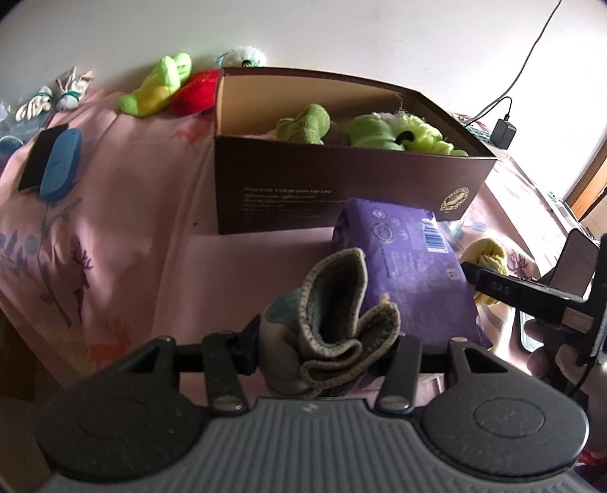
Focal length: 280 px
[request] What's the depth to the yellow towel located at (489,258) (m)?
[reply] Looks like 0.253 m.
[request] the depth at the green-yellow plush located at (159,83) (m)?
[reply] Its depth is about 0.380 m.
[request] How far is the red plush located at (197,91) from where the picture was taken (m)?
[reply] Estimated at 0.406 m.
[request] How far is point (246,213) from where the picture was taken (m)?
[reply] It's 0.253 m away.
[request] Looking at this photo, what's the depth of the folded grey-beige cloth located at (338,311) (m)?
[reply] The folded grey-beige cloth located at (338,311) sits about 0.110 m away.
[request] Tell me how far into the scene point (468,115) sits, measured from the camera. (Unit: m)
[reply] Maybe 0.708 m.
